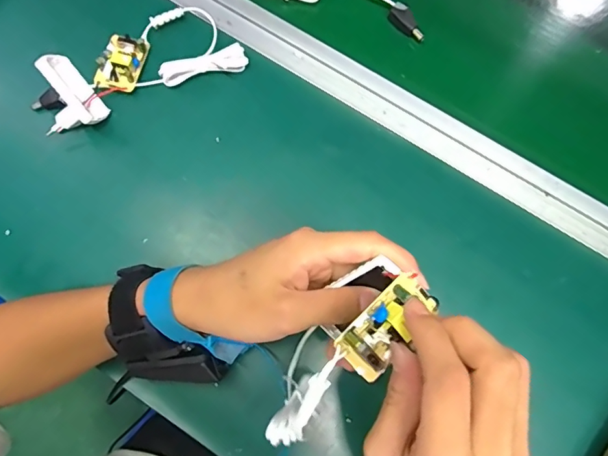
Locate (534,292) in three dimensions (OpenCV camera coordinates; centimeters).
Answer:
(18.8, 5.3, 37.5)

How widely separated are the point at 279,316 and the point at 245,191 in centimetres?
17.4

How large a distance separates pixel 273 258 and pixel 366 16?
315mm

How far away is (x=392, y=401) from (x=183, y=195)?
25.1 centimetres

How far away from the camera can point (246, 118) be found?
0.405 metres

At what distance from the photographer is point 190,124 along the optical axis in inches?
15.98

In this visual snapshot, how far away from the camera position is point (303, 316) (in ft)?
0.832

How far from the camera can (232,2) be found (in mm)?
433

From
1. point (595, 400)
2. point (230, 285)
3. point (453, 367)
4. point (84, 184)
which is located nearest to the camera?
point (453, 367)

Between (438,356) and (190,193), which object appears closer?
(438,356)

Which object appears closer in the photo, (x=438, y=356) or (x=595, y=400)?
(x=438, y=356)

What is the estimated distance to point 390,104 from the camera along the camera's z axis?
412mm

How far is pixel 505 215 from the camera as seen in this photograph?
0.386 m

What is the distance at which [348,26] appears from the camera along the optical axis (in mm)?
472

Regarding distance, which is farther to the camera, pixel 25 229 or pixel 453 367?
pixel 25 229

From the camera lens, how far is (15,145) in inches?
16.16

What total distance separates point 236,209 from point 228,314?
0.160m

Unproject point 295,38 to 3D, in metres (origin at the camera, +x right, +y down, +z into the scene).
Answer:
(-0.007, -0.175, 0.425)

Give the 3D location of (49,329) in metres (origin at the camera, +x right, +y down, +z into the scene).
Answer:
(-0.165, 0.065, 0.299)

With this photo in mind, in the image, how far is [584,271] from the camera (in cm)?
37.5

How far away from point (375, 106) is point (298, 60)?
0.274 feet

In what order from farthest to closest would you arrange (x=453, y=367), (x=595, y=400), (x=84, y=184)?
(x=84, y=184) → (x=595, y=400) → (x=453, y=367)

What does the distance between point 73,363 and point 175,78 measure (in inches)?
9.67
